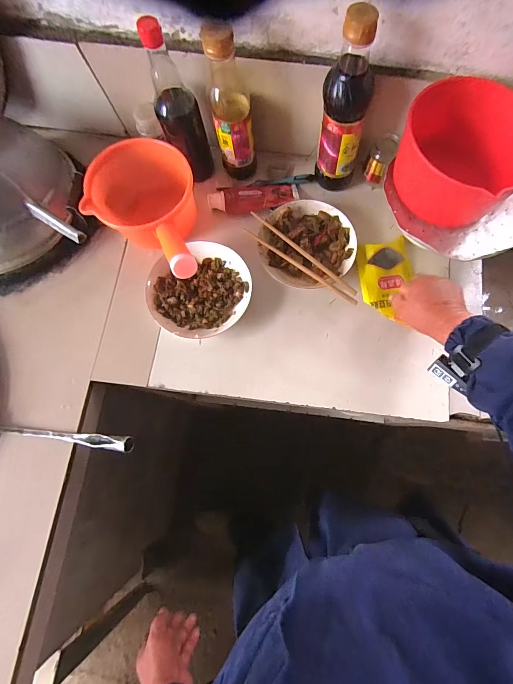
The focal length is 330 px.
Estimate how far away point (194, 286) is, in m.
0.55
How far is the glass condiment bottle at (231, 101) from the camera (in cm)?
52.8
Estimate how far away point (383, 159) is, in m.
0.59
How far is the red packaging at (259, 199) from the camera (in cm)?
61.3
